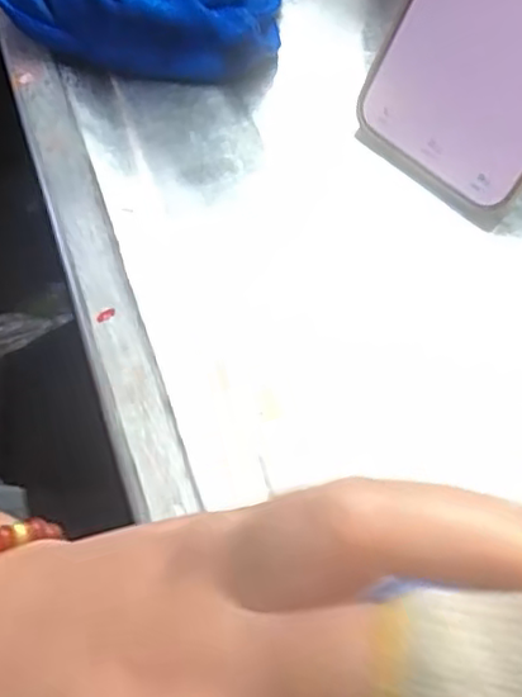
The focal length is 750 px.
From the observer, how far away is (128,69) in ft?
1.053

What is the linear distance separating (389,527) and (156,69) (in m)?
0.250

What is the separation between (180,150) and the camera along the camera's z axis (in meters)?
0.314

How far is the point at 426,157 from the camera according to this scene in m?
0.296

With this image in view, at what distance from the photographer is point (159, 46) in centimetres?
30.8

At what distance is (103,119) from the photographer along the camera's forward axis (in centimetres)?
31.9

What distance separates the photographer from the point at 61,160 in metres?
0.307

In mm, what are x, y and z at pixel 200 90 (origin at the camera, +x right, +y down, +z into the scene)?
(-28, -119, 323)

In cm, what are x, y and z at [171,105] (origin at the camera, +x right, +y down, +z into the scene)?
(-4.1, -11.1, 32.1)

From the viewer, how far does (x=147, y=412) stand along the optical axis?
26.8cm

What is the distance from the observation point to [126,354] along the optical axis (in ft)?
0.901

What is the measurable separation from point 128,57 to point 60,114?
40 millimetres

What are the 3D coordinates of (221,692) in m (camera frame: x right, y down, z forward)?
(-0.008, 0.056, 0.141)

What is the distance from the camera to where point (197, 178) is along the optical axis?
1.013 feet
